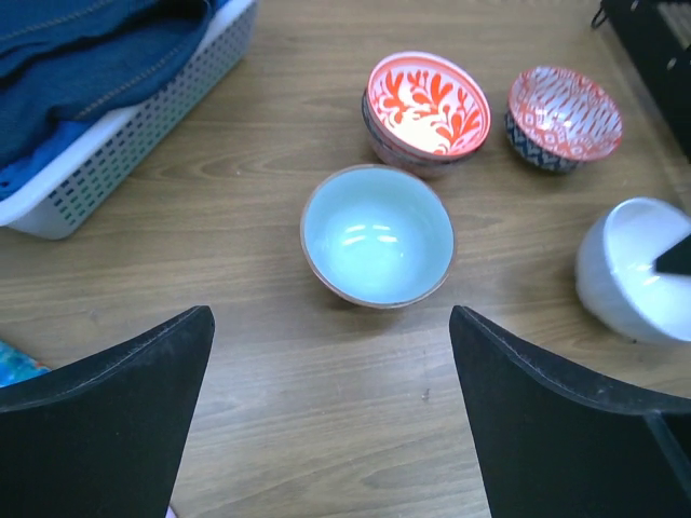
(1) Euclidean distance, fingertips → the white bowl at column 629, row 227? Reply in plain English.
Solution: Straight-line range from the fingertips to the white bowl at column 629, row 227: 33.3 centimetres.
(2) Does the red-orange floral bowl at column 428, row 107 sit on the left-hand side of the gripper in this picture? Answer yes or no.
Solution: No
(3) I'd like the distance from the camera to the red-orange floral bowl at column 428, row 107. Answer in a sentence.
Solution: In this image, the depth of the red-orange floral bowl at column 428, row 107 is roughly 41.4 centimetres.
